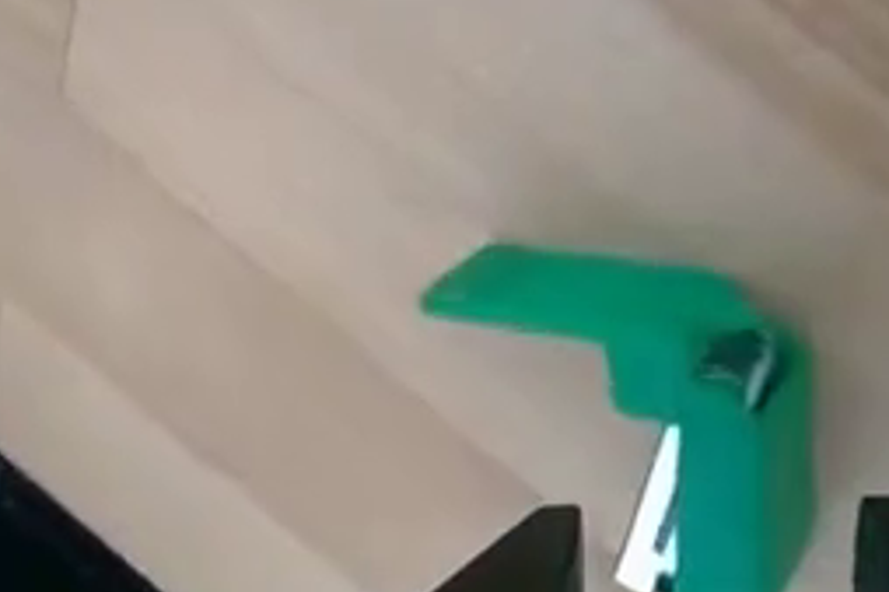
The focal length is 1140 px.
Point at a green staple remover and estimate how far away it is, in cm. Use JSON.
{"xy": [708, 362], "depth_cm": 11.8}
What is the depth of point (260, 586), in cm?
21.1
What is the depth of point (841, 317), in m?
0.125
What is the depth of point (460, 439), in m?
0.166
